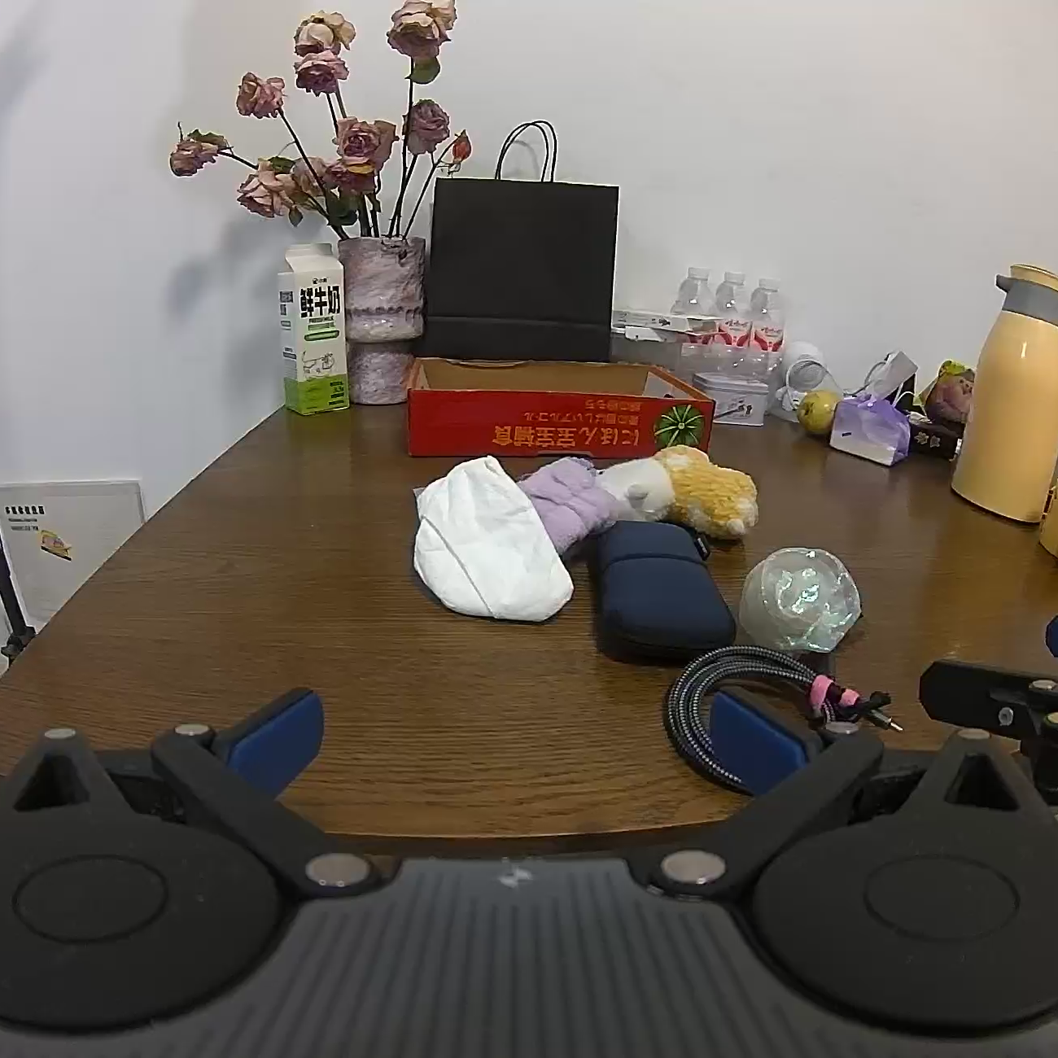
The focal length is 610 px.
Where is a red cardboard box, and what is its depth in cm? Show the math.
Position in the image: (463, 405)
Edge pixels: (407, 406), (712, 412)
Apparent size = √((712 - 407)² + (412 - 406)²) = 305 px
True size ≈ 31.8 cm
Distance from the camera = focal length × true size / apparent size = 610 × 31.8 / 305 = 63.6 cm
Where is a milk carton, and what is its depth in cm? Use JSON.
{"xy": [314, 347], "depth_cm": 73.9}
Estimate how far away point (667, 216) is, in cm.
82.1
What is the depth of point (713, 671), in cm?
28.5
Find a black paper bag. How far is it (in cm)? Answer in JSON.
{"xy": [522, 255], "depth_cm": 74.6}
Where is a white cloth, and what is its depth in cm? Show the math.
Position in the image: (486, 553)
Edge pixels: (430, 589), (539, 517)
Apparent size = √((539 - 430)² + (589 - 517)²) = 131 px
True size ≈ 7.6 cm
Distance from the camera = focal length × true size / apparent size = 610 × 7.6 / 131 = 35.4 cm
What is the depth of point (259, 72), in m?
0.680
